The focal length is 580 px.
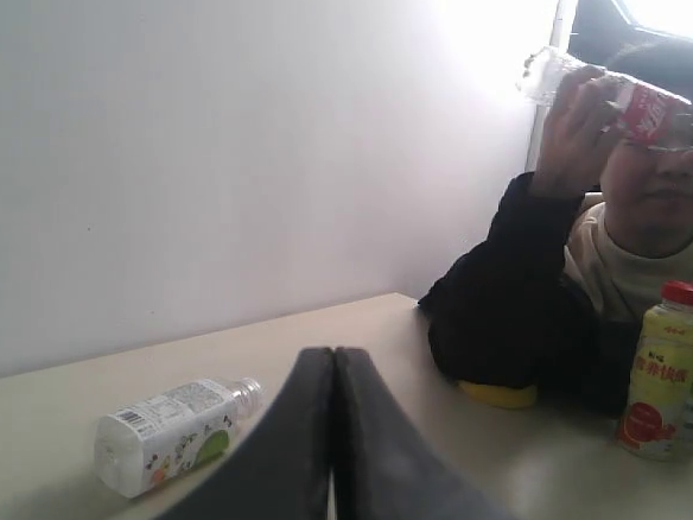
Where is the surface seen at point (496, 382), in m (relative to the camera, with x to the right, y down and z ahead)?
(0.180, 0.147, 0.717)

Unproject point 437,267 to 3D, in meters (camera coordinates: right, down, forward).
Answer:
(0.194, 0.016, 1.257)

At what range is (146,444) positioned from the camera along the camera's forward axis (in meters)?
0.47

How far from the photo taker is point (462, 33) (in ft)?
3.40

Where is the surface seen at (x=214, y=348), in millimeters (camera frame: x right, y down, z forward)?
(-180, 120, 798)

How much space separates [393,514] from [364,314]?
0.96 m

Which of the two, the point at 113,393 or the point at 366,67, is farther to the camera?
the point at 366,67

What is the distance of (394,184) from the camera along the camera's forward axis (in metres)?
1.05

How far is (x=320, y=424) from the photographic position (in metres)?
0.09

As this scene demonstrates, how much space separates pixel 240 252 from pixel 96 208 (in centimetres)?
22.7

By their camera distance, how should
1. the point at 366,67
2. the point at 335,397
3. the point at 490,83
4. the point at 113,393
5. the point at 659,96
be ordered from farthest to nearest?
the point at 490,83 → the point at 366,67 → the point at 113,393 → the point at 659,96 → the point at 335,397

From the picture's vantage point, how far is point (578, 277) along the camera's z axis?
2.527ft

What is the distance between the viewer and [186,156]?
73.6 centimetres

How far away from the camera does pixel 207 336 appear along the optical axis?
83.6 centimetres

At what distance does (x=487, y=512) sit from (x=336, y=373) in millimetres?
41

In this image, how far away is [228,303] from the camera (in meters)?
0.87

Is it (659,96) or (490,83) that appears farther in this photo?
(490,83)

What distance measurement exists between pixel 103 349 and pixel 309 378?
2.335 feet

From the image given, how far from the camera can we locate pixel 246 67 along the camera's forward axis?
0.75 meters

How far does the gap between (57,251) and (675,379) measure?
0.68 metres

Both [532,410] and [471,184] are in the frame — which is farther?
[471,184]

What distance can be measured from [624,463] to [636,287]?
0.22 m

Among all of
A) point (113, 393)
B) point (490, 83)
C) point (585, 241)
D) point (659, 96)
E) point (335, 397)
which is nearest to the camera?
point (335, 397)
